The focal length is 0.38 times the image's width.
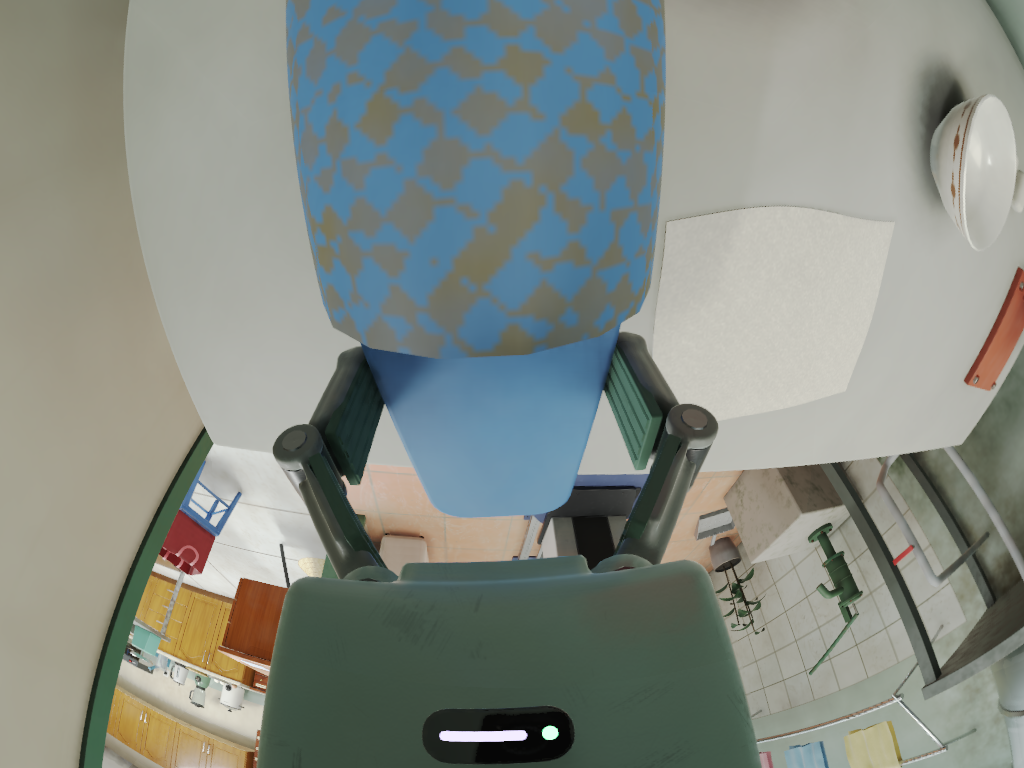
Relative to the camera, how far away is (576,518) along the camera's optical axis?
1218mm

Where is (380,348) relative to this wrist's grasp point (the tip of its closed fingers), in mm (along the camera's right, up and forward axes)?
(-19, 4, -62)

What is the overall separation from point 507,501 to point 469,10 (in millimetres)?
174

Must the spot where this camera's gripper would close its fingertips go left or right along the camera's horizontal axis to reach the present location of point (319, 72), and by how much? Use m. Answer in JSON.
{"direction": "left", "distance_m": 0.029}

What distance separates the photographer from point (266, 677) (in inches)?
86.39

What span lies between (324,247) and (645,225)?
0.067 metres

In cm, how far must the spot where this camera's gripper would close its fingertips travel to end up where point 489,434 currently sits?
2.4

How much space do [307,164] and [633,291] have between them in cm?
7.4

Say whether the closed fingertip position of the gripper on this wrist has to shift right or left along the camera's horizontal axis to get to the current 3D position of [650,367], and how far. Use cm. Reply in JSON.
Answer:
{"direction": "right", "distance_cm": 5.1}

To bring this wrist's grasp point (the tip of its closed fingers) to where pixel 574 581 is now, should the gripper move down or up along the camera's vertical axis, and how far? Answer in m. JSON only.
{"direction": "down", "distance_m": 0.033}

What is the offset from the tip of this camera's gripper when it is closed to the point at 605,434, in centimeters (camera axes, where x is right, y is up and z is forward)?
(7.3, -3.9, 12.9)

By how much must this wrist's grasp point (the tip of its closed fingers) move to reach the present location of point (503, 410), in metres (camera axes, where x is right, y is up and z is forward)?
(0.004, -0.013, 0.001)

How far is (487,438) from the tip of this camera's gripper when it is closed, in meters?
0.026

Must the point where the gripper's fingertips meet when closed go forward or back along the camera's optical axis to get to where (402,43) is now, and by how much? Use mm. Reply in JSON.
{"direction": "back", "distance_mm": 93}

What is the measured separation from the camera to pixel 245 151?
0.134m

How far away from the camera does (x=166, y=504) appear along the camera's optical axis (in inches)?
15.09

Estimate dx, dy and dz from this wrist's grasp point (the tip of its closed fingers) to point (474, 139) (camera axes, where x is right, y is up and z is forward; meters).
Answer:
(0.001, 0.035, -0.084)

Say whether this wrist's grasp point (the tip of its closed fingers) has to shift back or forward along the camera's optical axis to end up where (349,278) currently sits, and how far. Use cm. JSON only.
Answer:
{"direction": "back", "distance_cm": 6.7}

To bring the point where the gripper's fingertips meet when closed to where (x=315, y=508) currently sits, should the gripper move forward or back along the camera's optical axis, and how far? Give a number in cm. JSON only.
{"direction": "back", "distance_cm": 5.1}

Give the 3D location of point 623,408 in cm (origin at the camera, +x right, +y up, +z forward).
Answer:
(3.6, -0.8, 12.2)
